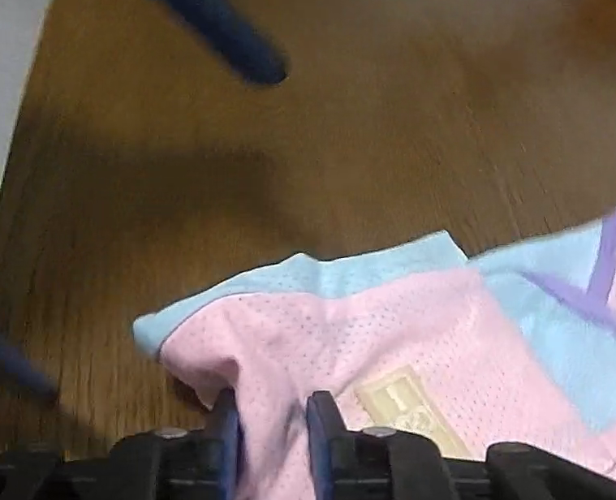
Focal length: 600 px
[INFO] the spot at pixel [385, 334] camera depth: 18.8 centimeters
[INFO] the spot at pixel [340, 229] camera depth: 23.5 centimeters
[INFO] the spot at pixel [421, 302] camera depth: 19.9 centimeters
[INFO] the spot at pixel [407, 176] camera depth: 26.8 centimeters
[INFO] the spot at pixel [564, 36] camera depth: 46.2 centimeters
